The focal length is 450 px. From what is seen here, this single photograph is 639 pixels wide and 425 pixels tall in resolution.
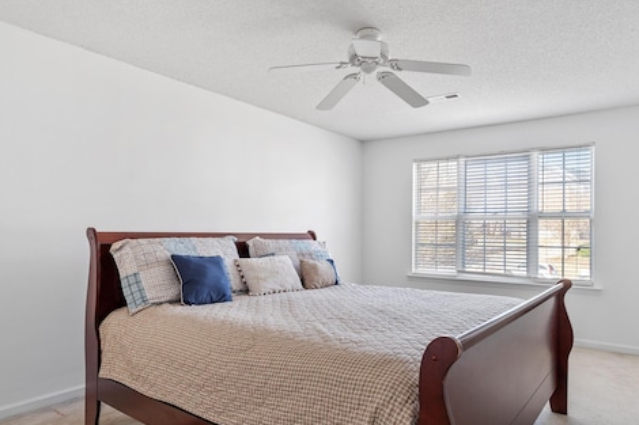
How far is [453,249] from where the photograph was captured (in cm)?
519

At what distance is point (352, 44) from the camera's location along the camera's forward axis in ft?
8.23

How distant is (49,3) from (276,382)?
2414 mm

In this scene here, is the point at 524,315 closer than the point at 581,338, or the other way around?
the point at 524,315

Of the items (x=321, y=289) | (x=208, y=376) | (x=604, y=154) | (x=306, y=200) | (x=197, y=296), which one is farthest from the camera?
(x=306, y=200)

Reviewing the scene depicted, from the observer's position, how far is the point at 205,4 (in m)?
2.51

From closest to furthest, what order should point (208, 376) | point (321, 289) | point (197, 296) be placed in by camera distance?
1. point (208, 376)
2. point (197, 296)
3. point (321, 289)

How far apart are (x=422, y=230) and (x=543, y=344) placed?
3.04 m

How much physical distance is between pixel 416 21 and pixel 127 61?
217 centimetres

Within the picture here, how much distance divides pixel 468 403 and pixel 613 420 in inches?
70.4

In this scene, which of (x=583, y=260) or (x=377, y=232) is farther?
(x=377, y=232)

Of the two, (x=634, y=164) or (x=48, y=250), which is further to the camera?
(x=634, y=164)

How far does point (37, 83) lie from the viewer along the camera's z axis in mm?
3040

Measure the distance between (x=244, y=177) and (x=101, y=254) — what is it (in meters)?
1.85

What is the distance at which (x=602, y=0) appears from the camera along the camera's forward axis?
2.25m

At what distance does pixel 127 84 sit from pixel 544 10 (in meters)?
2.90

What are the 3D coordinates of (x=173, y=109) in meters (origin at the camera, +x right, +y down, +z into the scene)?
(-1.19, -0.85, 3.78)

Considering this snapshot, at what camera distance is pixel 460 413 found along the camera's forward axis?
1404 mm

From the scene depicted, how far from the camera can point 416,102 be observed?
9.45 ft

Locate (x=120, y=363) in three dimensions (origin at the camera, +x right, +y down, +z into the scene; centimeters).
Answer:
(-105, 80, 244)

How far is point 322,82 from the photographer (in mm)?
3654

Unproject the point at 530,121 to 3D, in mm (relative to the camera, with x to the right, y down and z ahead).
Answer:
(2258, -971, 4609)

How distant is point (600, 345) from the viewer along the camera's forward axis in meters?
4.09
